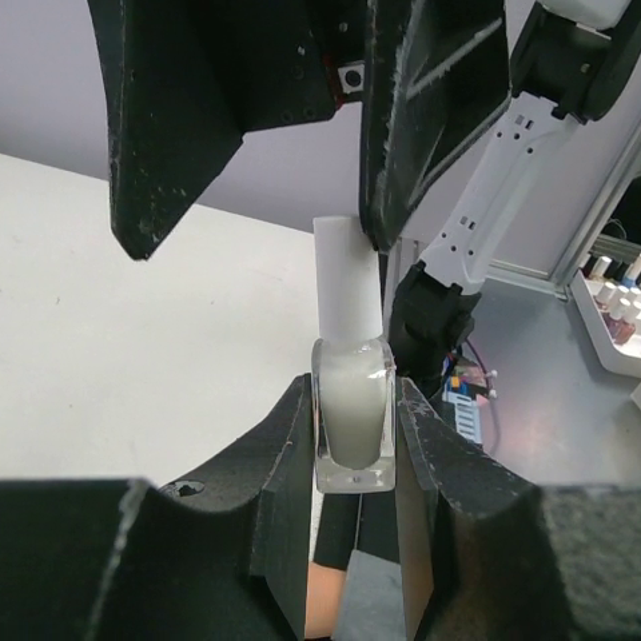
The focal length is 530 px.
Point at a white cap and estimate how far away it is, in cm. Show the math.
Position in the image: (346, 257)
Opposite edges: (344, 217), (352, 342)
Apparent size = √((352 − 344)² + (342 − 217)²) = 125 px
Real size ≈ 2.9 cm
Distance = focal length × real size ÷ apparent size = 530 × 2.9 ÷ 125 = 12.3 cm
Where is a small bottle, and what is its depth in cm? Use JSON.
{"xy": [636, 267], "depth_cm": 84.9}
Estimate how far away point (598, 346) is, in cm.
77.0
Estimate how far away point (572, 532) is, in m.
0.033
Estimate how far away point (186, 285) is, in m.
0.677
